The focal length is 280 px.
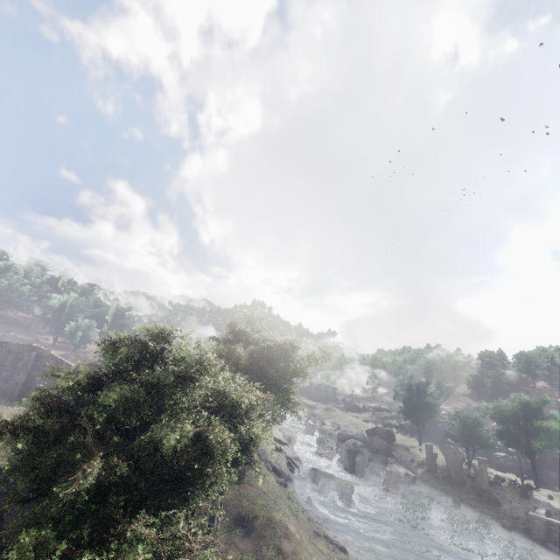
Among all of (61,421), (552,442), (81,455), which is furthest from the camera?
(552,442)

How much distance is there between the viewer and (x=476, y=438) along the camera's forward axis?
4669cm

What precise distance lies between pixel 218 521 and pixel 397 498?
124ft

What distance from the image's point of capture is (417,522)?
33031 mm

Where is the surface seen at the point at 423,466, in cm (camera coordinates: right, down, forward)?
(2220, 2881, 4319)

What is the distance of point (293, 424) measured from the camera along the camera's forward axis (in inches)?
2746

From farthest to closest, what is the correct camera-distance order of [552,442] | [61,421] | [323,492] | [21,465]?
[552,442]
[323,492]
[61,421]
[21,465]

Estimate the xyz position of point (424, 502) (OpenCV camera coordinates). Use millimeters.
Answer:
(18974, 29178, 36688)

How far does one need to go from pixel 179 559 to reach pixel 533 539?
138ft

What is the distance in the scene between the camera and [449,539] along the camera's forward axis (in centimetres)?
3012

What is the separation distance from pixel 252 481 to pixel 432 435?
62208 millimetres

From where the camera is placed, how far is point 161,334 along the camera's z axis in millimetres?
10164

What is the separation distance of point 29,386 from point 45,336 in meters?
56.8

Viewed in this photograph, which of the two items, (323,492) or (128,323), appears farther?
(128,323)

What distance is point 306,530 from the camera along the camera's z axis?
21188 mm

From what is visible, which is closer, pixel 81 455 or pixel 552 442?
pixel 81 455

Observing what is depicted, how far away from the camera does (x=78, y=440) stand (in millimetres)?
7391

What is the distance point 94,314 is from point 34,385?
152 ft

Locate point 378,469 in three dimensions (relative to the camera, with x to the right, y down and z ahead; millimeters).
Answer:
(15502, 29832, 44094)

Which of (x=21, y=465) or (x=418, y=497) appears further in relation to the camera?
(x=418, y=497)

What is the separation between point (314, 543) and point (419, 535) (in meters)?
18.9

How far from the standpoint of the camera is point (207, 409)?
11383mm

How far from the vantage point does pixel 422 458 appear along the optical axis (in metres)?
47.8
